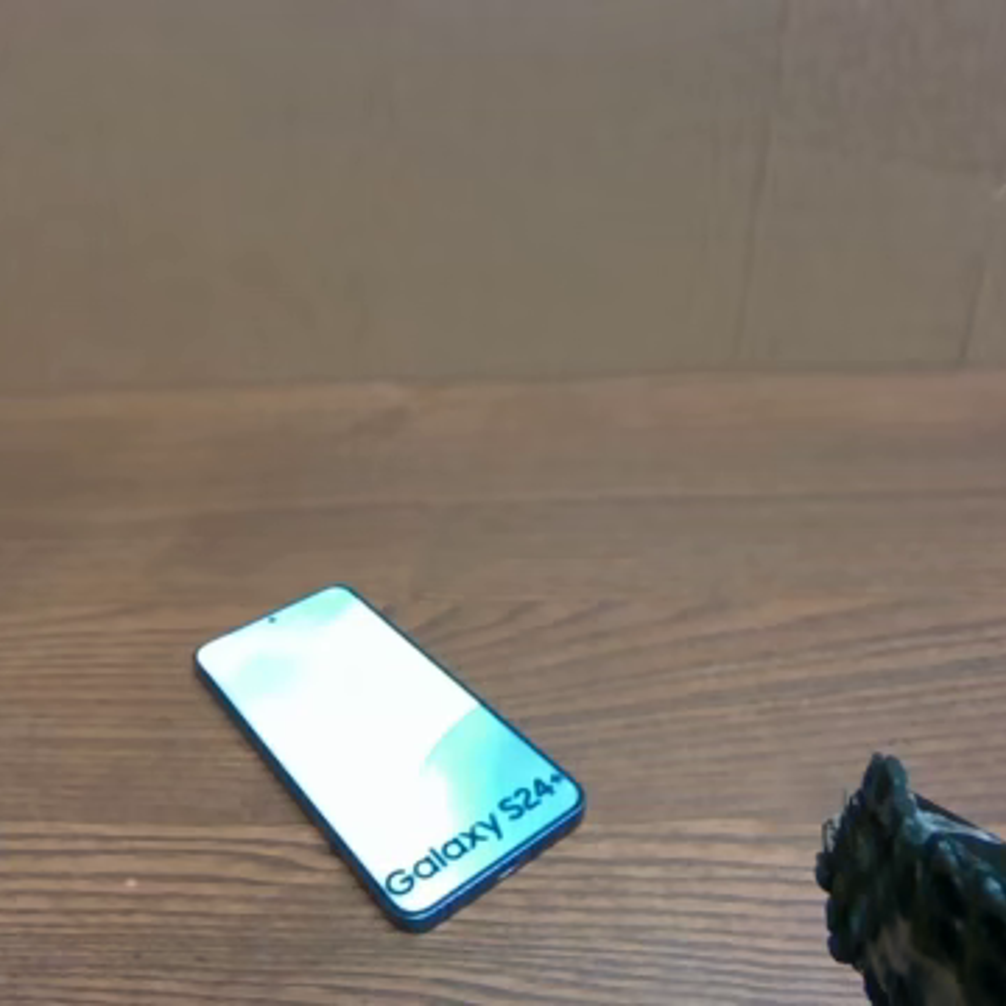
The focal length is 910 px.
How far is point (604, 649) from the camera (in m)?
0.371
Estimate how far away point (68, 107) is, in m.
0.550
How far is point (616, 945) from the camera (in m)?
0.260
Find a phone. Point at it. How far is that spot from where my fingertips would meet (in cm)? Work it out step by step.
Where the fingertips would meet: at (413, 825), depth ≈ 9.5 cm
Phone: at (434, 795), depth ≈ 30.0 cm
Ahead = object depth − fingertip depth = 30.0 − 9.5 = 20.5 cm
Right of the fingertips ≈ 0.5 cm
Down from the fingertips ≈ 6.2 cm
Total distance = √(ahead² + right² + down²) = √(20.5² + 0.5² + 6.2²) = 21.4 cm
